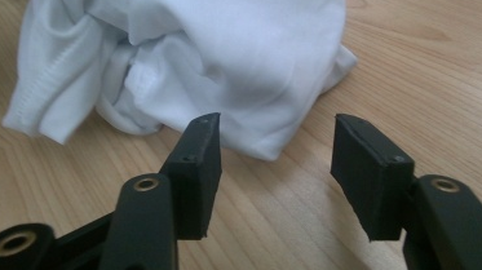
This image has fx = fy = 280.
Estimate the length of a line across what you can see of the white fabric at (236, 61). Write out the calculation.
Real size ≈ 15.0 cm
Endpoints: (18, 61), (354, 61)
Size in pixels = 354 - 18 = 336 px
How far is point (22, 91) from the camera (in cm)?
11.3
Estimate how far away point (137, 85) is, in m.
0.117
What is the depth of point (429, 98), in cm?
13.3
